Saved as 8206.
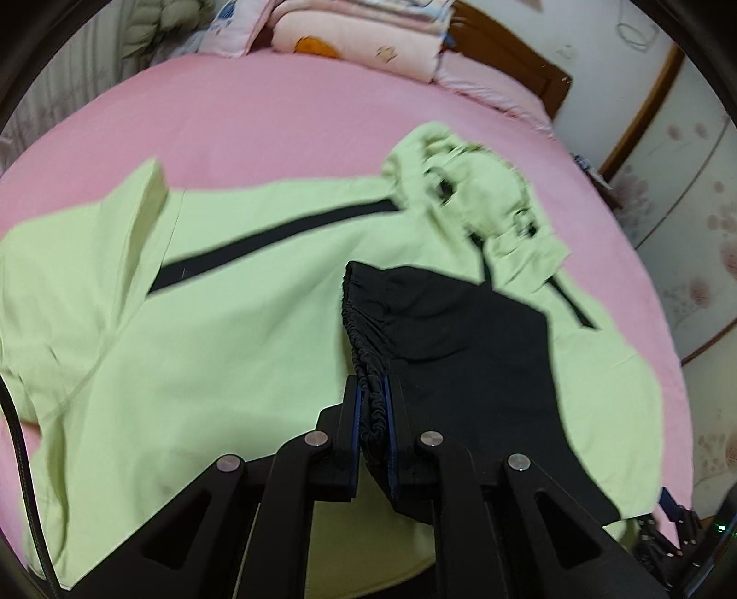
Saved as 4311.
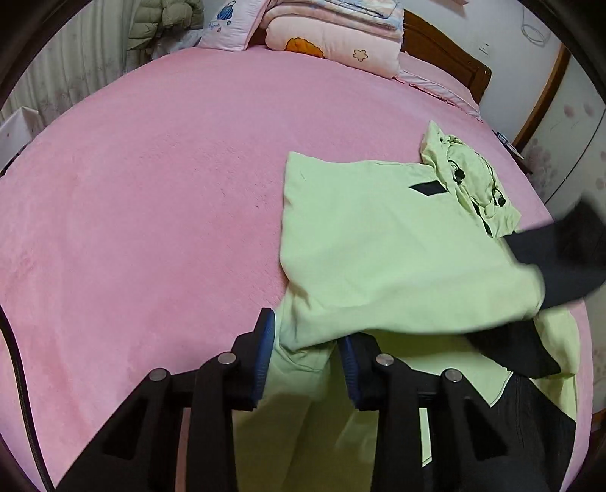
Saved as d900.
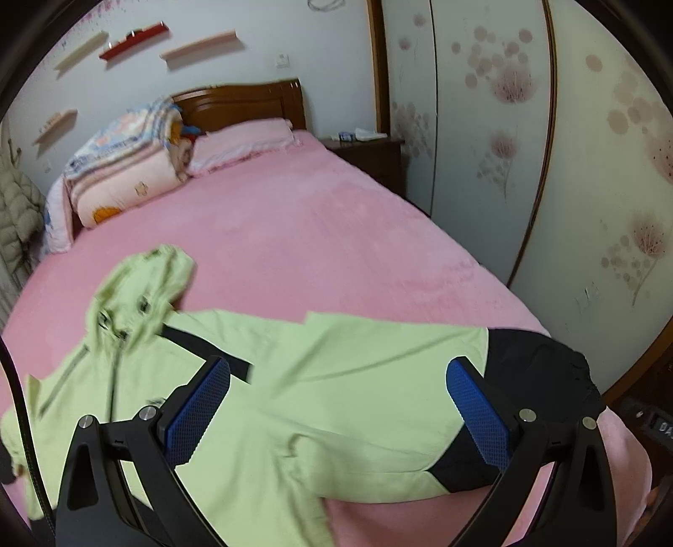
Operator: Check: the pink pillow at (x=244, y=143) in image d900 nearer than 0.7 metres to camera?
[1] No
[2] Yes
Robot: 1
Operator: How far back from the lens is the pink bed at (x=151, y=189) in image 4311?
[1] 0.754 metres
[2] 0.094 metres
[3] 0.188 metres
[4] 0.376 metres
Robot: 3
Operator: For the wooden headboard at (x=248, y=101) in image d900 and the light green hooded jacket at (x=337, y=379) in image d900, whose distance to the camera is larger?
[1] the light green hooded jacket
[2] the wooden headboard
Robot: 2
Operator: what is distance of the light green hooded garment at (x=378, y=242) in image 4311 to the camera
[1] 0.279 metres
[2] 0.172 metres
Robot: 2
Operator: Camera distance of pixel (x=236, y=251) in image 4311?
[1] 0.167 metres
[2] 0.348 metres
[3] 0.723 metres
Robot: 1
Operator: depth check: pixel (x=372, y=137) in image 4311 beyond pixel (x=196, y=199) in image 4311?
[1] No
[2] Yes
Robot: 2
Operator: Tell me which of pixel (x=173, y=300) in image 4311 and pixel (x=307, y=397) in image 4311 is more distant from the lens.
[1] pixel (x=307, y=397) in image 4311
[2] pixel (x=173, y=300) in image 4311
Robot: 2
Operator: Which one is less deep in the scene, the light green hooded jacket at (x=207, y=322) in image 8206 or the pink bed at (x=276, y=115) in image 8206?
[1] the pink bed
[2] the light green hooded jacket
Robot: 2
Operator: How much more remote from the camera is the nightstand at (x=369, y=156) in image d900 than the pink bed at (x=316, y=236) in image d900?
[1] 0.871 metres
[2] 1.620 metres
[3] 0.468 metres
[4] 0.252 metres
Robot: 1
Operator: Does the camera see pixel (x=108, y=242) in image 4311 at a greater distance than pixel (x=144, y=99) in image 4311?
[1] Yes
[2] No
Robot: 2
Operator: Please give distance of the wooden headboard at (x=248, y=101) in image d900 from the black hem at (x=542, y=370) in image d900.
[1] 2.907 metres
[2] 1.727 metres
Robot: 2
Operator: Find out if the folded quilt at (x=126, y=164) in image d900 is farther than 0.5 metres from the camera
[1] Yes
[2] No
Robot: 1
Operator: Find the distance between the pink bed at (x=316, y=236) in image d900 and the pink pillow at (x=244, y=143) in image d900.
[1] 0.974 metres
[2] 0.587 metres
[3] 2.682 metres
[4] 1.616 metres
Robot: 1
